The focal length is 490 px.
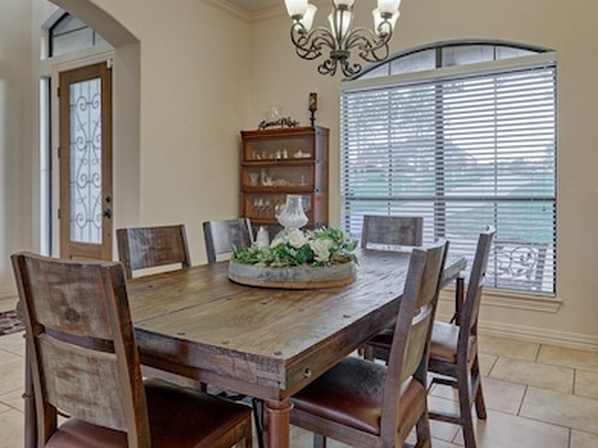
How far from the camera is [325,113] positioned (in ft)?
15.2

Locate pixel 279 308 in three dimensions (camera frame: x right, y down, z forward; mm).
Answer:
(-73, 298, 1783)

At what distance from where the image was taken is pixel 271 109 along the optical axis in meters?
4.82

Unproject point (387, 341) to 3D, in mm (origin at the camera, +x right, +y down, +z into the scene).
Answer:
(439, 580, 2500)

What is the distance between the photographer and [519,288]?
396cm

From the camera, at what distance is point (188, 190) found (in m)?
4.43

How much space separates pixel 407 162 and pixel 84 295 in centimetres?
354

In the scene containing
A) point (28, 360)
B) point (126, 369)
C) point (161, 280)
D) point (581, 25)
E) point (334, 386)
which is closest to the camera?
point (126, 369)

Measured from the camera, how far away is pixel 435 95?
4.18 m

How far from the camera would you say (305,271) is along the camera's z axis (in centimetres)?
211

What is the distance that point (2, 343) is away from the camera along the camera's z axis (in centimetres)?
372

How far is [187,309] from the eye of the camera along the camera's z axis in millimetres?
1740

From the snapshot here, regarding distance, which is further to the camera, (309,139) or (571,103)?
(309,139)

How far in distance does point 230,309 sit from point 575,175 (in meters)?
3.04

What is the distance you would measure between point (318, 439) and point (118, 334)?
1313mm

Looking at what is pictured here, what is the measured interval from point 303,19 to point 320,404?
75.7 inches

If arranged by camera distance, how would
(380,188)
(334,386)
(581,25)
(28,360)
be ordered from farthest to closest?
(380,188) → (581,25) → (334,386) → (28,360)

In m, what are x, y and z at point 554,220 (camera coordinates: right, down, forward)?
(1.93, -0.03, 3.78)

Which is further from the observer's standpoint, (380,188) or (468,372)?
(380,188)

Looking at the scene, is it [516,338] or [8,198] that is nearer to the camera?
[516,338]

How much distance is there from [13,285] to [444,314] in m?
4.51

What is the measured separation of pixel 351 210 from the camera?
464cm

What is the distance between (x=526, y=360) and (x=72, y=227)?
4.39 metres
